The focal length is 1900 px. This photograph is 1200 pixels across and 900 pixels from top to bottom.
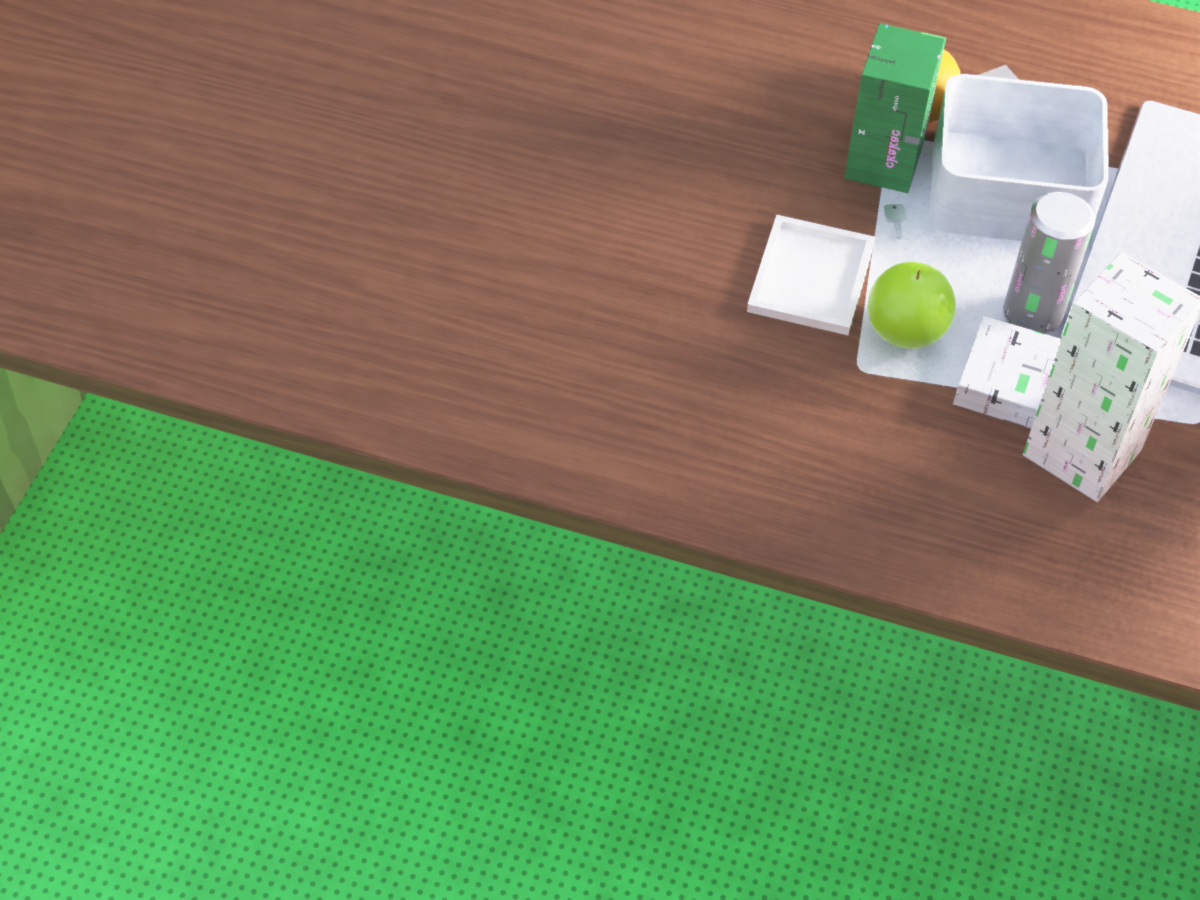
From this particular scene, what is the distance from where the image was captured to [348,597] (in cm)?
232.0

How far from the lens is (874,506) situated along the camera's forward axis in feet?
5.162

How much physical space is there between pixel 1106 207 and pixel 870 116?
0.239 metres

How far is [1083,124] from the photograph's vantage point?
178.6cm

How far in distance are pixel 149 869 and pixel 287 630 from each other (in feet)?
1.083

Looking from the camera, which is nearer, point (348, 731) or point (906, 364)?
point (906, 364)

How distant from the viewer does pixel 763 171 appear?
5.879ft

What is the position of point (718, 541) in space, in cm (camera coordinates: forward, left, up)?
(155.2, -9.7, -7.5)

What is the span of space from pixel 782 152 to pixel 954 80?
172mm

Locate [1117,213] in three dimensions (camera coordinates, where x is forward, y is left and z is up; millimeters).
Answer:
(1749, -475, 217)

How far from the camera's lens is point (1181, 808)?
85.49 inches

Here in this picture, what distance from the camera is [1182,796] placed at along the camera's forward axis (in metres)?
2.180

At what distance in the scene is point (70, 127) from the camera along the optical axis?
1.814 metres

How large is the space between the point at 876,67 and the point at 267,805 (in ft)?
3.537

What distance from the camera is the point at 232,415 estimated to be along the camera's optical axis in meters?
1.620

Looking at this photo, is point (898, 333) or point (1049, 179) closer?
point (898, 333)
